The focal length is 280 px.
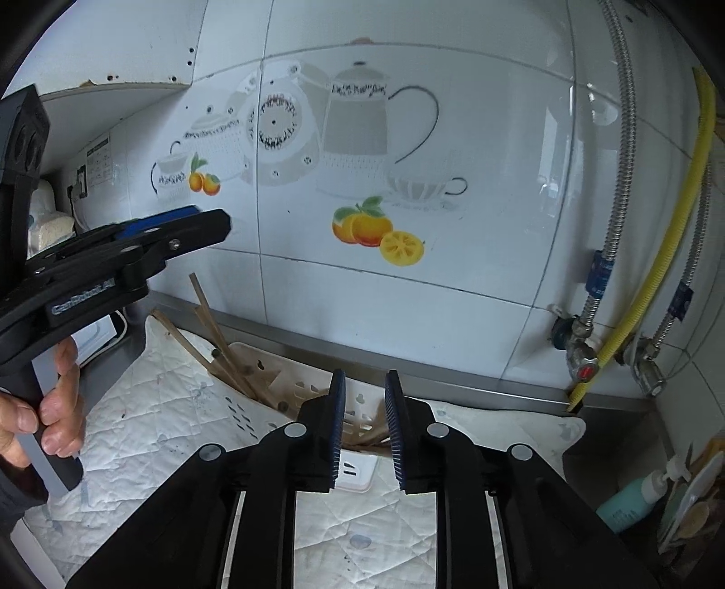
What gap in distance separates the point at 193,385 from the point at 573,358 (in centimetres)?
54.2

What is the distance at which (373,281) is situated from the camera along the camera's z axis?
0.31m

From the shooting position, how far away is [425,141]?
0.729 feet

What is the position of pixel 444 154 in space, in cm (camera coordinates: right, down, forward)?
(7.7, -14.3, 22.4)

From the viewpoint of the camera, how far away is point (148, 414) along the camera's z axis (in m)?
0.33

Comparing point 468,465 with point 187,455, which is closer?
point 468,465

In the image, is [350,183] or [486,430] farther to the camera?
[486,430]

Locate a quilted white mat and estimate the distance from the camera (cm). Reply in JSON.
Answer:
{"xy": [149, 408], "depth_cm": 34.3}

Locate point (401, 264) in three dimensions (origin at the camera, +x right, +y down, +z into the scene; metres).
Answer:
(0.042, -0.046, 0.292)

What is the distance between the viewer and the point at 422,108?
20.7 centimetres

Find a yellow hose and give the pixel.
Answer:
[670,235]

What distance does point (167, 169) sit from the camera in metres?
0.31

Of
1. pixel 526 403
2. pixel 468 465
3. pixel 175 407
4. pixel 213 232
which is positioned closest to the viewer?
pixel 468 465

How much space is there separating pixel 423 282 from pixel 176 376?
1.460ft

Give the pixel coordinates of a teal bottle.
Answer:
(630,503)

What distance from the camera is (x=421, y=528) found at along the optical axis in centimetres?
24.8

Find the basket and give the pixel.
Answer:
(281,399)

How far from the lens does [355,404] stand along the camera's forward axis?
11.38 inches

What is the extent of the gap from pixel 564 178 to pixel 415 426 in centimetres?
26.5

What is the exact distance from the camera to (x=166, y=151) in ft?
0.96

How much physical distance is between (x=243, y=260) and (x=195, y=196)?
4.80 inches
